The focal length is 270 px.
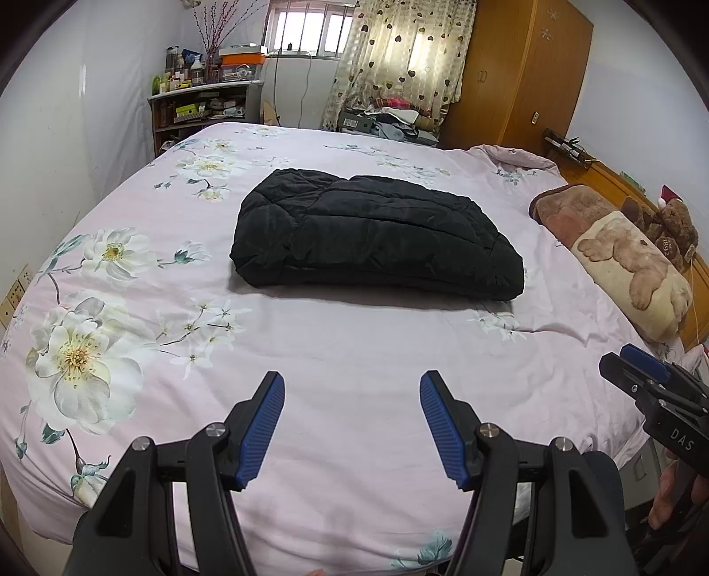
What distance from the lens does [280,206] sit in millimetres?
371

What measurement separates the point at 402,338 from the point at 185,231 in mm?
397

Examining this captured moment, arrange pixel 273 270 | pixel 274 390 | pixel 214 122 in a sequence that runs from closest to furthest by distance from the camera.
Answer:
pixel 274 390, pixel 273 270, pixel 214 122

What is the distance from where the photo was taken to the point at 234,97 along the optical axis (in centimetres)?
125.8

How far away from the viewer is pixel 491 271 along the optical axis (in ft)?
1.317

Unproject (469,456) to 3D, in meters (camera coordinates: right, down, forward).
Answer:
(0.036, 0.046, 0.067)

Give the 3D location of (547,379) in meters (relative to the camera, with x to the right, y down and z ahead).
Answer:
(0.314, 0.120, 0.337)

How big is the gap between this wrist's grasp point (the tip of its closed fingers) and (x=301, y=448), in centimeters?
15.2

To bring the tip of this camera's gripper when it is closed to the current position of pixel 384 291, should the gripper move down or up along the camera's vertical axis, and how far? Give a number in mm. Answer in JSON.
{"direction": "up", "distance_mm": 54}

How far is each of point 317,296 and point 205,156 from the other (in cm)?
60.6

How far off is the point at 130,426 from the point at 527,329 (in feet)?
1.939

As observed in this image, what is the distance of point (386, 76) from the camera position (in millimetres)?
1456

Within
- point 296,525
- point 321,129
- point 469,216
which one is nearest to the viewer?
point 296,525

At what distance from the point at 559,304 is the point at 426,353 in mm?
401

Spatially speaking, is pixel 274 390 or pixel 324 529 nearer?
pixel 274 390

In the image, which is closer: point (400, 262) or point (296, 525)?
point (296, 525)

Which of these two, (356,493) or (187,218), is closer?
(356,493)

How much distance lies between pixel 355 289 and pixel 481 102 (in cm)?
176.1

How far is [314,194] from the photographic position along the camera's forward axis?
1.312 feet

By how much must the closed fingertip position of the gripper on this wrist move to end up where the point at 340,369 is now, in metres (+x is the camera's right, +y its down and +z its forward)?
(-0.010, 0.039, 0.172)

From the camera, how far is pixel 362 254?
0.350m

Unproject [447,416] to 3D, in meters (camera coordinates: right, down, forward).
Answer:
(0.034, 0.039, 0.084)

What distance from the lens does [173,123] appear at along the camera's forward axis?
3.940 feet

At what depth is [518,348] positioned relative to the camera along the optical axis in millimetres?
379

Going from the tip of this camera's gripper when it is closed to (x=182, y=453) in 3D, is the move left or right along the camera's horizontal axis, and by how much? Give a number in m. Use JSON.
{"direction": "left", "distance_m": 0.052}

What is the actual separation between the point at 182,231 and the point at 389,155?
83.8 centimetres

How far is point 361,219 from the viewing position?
1.187ft
